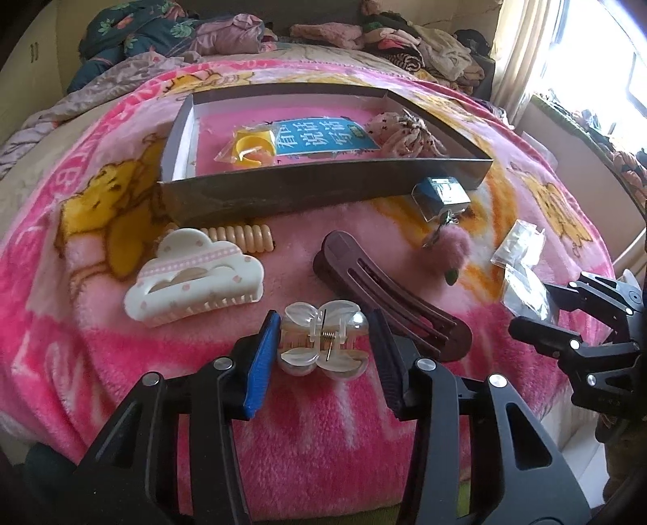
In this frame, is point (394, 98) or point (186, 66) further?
point (186, 66)

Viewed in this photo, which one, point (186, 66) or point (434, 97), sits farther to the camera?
point (434, 97)

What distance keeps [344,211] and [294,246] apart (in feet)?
0.156

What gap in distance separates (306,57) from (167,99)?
28.39 inches

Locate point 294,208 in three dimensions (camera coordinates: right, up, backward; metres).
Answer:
(-0.019, 0.034, -0.169)

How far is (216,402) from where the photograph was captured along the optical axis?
0.189 ft

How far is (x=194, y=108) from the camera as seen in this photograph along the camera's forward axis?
251 millimetres

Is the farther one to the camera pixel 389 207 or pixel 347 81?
pixel 347 81

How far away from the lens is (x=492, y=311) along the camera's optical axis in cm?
15.4

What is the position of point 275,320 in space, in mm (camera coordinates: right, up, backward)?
(-22, -29, -110)

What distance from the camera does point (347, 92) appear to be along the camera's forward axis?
317 mm

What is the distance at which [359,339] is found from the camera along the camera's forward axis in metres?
0.123

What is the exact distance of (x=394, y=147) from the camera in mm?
221

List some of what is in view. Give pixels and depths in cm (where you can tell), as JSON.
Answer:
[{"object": "long grey cardboard box", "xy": [323, 189], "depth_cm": 16.2}, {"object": "cream spiral hair tie", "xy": [242, 237]}, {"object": "dark maroon barrette", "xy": [389, 299], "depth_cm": 14.0}]

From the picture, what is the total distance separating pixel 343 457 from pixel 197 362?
0.299ft

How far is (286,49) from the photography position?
3.132 feet

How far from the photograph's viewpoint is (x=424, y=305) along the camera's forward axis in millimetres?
142

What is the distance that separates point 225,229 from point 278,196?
3.9 centimetres
